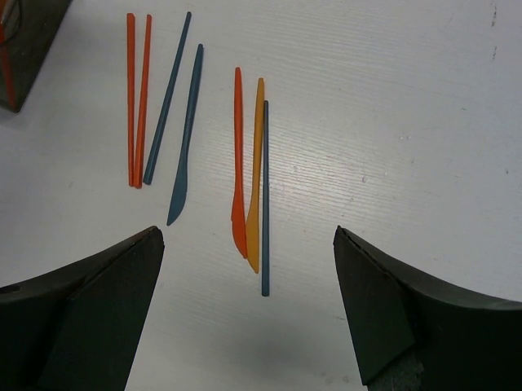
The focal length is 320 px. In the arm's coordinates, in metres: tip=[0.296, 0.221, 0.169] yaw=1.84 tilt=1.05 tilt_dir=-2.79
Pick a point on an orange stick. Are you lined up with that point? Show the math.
Orange stick: pixel (142, 116)
Spot straight below the gripper: (276, 243)
Error right in the picture ≈ -0.138 m
Error up in the picture ≈ 0.128 m
Picture right, in the arm's axes = (cos(yaw), sin(yaw)) = (cos(1.84), sin(1.84)) = (-0.266, 0.964)
Picture up, in the arm's axes = (-sin(yaw), cos(yaw)) = (-0.964, -0.266)
Move = error right × picture right + error up × picture up = -0.138 × (-0.266, 0.964) + 0.128 × (-0.964, -0.266) = (-0.087, -0.167) m
Target = tip + move = (0.296, 0.221) + (-0.087, -0.167) = (0.209, 0.054) m
Length of the move = √((-0.087)² + (-0.167)²) = 0.188 m
Lined up (within 0.02 m)? 0.188 ≥ 0.02, so no
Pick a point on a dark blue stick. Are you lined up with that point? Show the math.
Dark blue stick: pixel (178, 199)
Spot straight below the gripper: (276, 243)
Error right in the picture ≈ -0.097 m
Error up in the picture ≈ 0.042 m
Picture right, in the arm's axes = (cos(yaw), sin(yaw)) = (cos(1.84), sin(1.84)) = (-0.266, 0.964)
Picture up, in the arm's axes = (-sin(yaw), cos(yaw)) = (-0.964, -0.266)
Move = error right × picture right + error up × picture up = -0.097 × (-0.266, 0.964) + 0.042 × (-0.964, -0.266) = (-0.015, -0.105) m
Target = tip + move = (0.296, 0.221) + (-0.015, -0.105) = (0.281, 0.116) m
Length of the move = √((-0.015)² + (-0.105)²) = 0.106 m
Lined up (within 0.02 m)? 0.106 ≥ 0.02, so no
